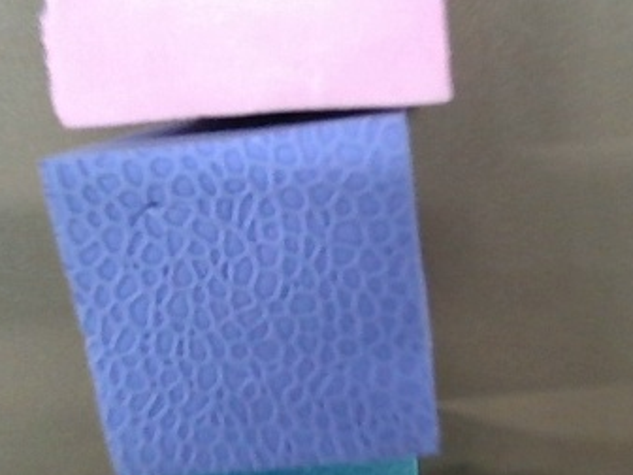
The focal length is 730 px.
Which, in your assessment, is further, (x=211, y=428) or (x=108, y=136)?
(x=108, y=136)

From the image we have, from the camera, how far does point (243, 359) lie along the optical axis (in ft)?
0.401

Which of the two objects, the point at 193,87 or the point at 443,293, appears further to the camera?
the point at 443,293

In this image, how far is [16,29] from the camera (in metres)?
0.176

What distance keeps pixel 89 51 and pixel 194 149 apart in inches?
0.84

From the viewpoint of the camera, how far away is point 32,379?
7.72 inches

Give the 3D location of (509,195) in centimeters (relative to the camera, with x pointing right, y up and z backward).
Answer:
(4.6, 1.0, -17.2)

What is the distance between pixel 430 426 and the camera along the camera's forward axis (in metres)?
0.121

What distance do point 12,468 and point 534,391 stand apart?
0.143m

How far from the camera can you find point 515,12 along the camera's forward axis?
0.535 ft

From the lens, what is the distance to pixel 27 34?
176mm

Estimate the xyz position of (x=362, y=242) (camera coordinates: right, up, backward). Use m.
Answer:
(0.007, -0.001, -0.116)

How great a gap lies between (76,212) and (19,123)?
0.073m

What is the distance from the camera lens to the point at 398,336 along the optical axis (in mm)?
118

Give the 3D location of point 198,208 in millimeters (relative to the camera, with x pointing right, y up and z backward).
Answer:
(-18, 4, -117)

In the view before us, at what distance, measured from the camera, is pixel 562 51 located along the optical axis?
0.164 metres

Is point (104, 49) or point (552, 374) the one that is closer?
point (104, 49)

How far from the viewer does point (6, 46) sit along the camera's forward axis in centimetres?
17.7

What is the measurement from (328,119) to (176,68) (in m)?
0.024

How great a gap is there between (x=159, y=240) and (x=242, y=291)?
0.050 ft

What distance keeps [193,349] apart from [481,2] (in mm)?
100
